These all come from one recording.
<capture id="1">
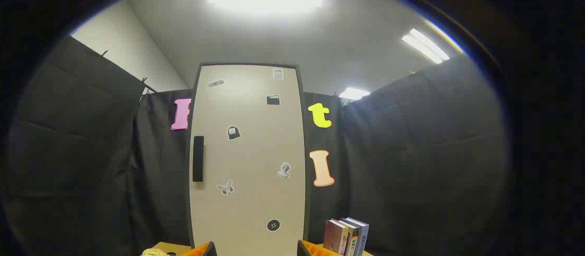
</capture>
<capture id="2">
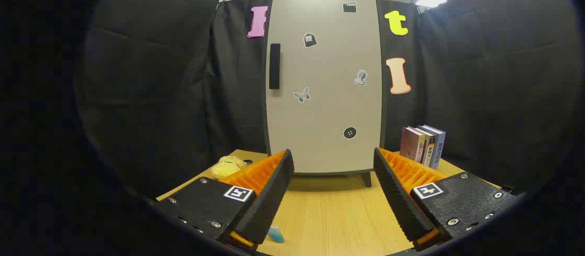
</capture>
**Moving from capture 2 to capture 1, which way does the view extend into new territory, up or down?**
Up.

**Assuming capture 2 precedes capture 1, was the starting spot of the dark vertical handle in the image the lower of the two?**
No.

